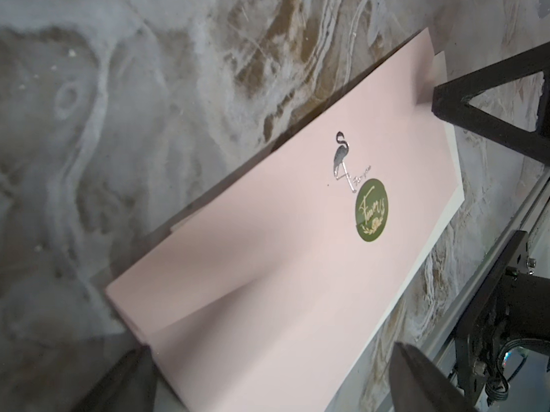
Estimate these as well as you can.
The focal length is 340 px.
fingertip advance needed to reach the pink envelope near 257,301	29 mm
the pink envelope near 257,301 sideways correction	6 mm to the left
